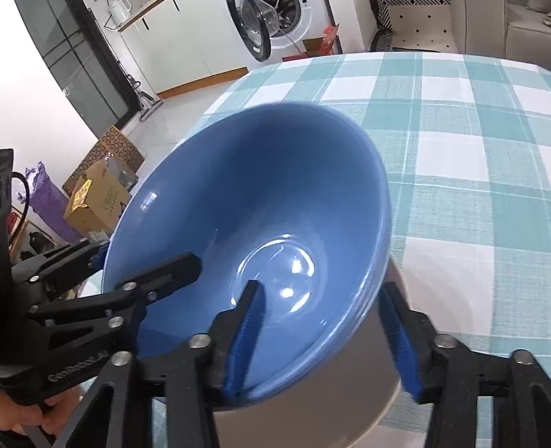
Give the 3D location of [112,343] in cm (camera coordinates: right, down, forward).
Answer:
(-7.0, 4.9, 9.5)

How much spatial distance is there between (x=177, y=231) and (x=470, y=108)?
0.359 metres

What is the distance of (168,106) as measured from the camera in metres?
2.145

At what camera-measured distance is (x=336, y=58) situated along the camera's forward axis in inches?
18.60

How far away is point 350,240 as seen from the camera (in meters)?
0.139

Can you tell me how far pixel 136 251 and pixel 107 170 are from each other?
131.0cm

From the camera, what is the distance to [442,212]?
0.212 m

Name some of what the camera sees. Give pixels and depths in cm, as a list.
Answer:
- beige bowl (309, 418): 14.0 cm
- blue bowl (255, 233): 19.4 cm

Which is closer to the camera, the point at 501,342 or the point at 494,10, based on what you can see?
the point at 501,342

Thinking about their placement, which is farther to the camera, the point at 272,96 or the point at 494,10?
the point at 494,10

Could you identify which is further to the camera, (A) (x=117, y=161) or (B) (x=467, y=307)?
(A) (x=117, y=161)

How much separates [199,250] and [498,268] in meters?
0.227

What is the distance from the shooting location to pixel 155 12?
1.487 meters

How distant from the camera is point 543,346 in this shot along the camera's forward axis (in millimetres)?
112

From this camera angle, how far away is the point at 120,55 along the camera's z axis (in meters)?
1.848

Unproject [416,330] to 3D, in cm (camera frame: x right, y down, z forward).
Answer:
(4.3, 3.4, 7.4)

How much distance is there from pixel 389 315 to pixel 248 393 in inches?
2.19

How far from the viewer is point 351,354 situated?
15.3 cm
